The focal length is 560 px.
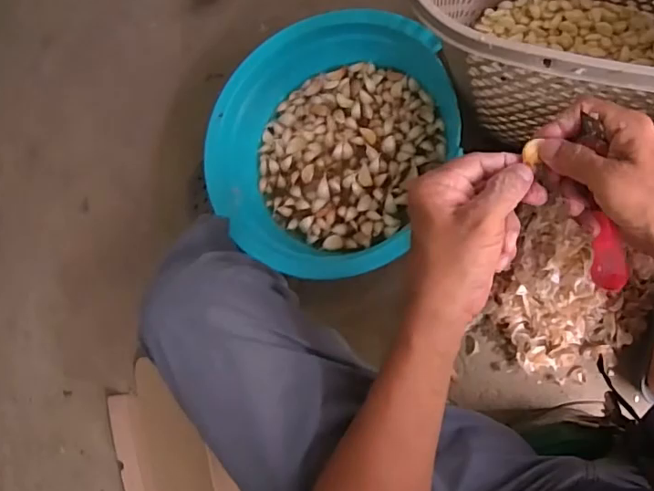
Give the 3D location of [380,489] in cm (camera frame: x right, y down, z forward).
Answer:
(2.8, 16.6, 35.8)

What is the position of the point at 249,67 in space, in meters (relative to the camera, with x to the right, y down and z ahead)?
(-0.133, -0.268, 0.835)

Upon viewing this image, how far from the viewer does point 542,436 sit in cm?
52.3

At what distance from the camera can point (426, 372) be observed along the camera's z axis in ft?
1.22

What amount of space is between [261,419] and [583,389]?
585mm

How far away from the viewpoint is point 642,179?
32.0 centimetres

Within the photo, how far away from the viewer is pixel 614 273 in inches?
15.71

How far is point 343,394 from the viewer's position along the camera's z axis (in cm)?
42.6

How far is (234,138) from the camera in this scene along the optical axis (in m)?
0.87

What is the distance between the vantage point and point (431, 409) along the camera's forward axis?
0.38m

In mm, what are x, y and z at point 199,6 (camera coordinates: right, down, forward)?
(-312, -503, 1126)

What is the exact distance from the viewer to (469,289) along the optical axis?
0.36 m

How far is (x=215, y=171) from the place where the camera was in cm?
84.1

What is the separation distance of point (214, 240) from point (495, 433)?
453 millimetres
